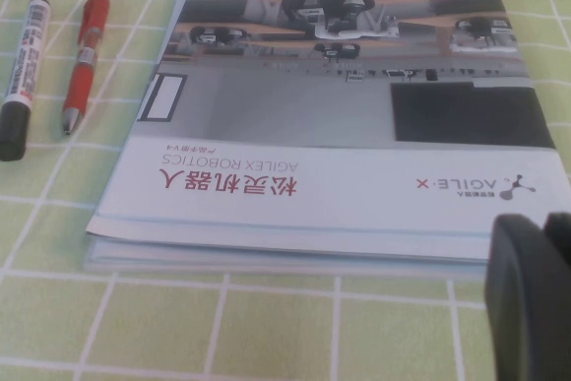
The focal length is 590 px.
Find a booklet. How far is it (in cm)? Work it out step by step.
Position in the image: (335, 105)
Edge pixels: (140, 105), (541, 110)
Size in pixels = sqrt((541 - 140)^2 + (110 - 105)^2) = 401 px
Physical size: about 21.1 cm
Distance = focal length * physical size / size in pixels = 590 * 21.1 / 401 = 31.0 cm
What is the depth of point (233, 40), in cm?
36.4
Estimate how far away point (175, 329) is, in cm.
23.4
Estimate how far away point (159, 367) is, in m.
0.223
